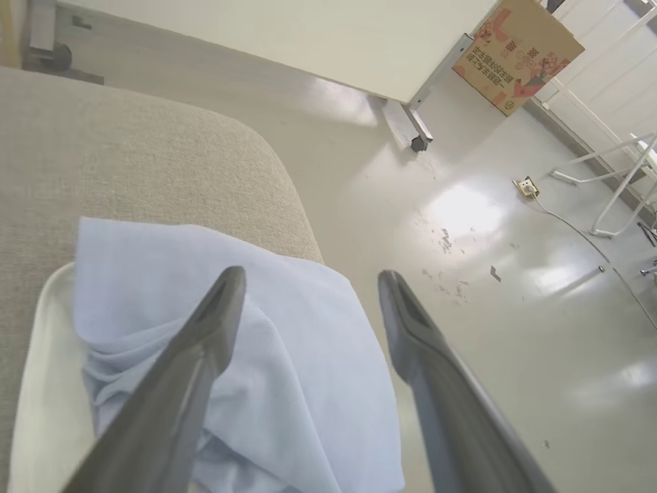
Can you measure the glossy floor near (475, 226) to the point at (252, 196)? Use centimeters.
The point at (252, 196) lies at a distance from the glossy floor near (475, 226) of about 124.4 cm.

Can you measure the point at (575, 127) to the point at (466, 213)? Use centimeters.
The point at (466, 213) lies at a distance from the point at (575, 127) of about 239.6 cm.

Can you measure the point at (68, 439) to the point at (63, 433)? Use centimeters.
The point at (63, 433) lies at a distance from the point at (68, 439) of about 0.4 cm.

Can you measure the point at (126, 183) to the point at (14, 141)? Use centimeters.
The point at (14, 141) lies at a distance from the point at (126, 183) of about 7.6 cm.

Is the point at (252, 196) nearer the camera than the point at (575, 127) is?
Yes.

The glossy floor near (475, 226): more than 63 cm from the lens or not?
Yes.

